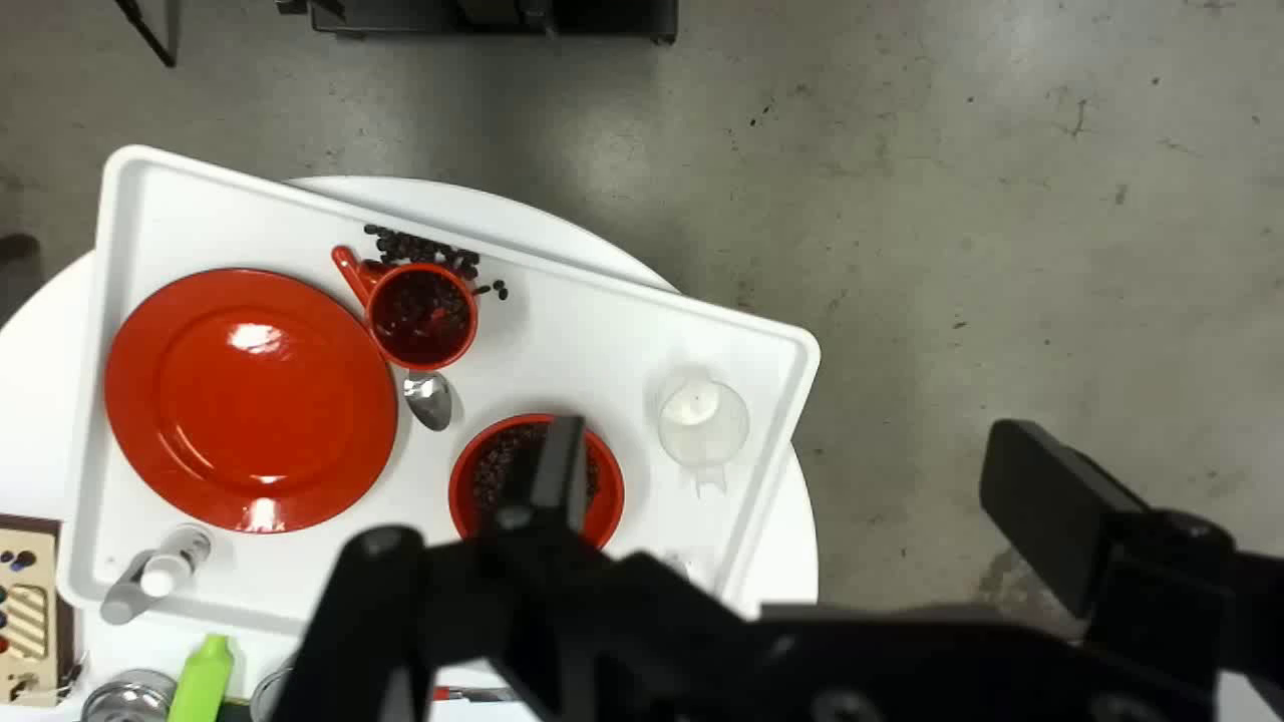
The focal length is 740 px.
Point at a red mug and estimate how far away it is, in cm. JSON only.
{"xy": [416, 299], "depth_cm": 63.5}
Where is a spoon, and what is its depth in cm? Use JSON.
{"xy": [425, 389], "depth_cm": 68.8}
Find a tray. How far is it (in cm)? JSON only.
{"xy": [194, 217], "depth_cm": 65.1}
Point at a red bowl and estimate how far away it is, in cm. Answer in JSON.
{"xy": [608, 502], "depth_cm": 70.5}
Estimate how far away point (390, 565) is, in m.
0.10
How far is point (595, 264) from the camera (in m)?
0.69
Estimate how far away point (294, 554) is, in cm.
74.2
